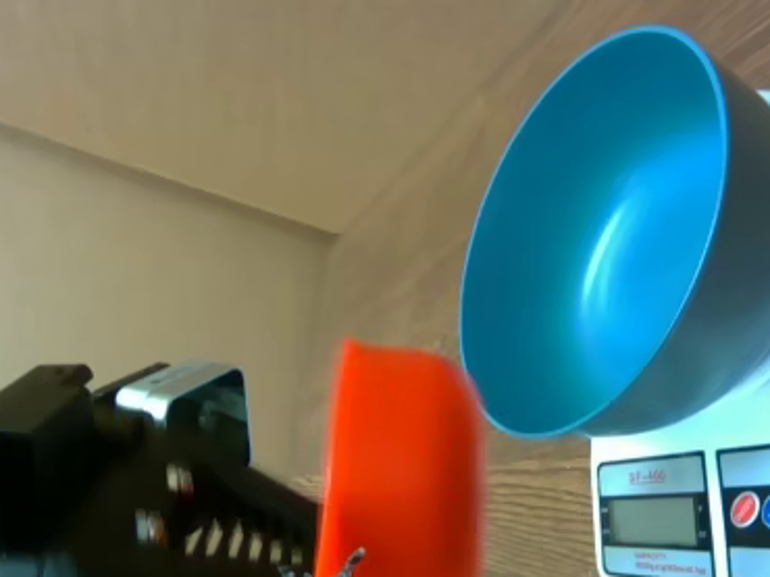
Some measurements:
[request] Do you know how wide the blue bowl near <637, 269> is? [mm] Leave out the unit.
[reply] 153
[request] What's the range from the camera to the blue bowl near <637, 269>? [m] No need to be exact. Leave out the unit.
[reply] 0.33
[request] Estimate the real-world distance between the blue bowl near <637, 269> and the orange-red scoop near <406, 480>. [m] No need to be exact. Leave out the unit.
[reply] 0.26
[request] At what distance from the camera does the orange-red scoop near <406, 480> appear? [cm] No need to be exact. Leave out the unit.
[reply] 11
